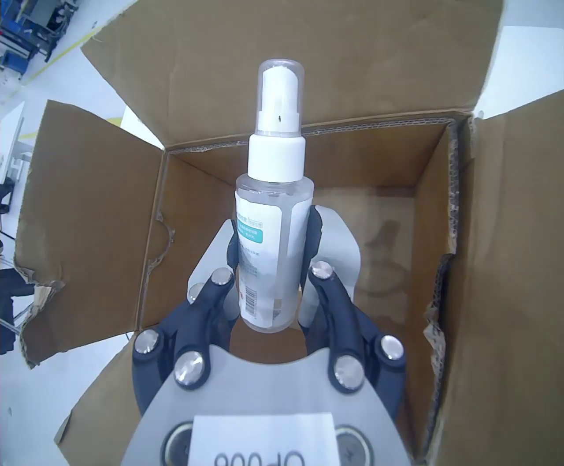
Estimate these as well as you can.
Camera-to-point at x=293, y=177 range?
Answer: 0.097 meters or so.
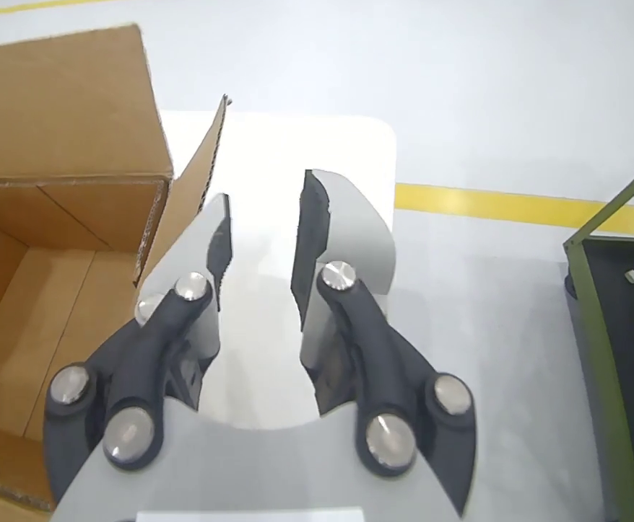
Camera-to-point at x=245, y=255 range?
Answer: 0.423 meters or so.
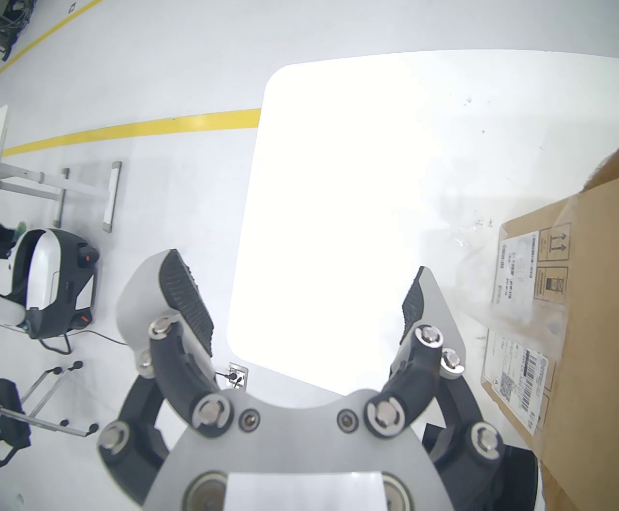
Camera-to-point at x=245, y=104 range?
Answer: 1.213 meters or so.
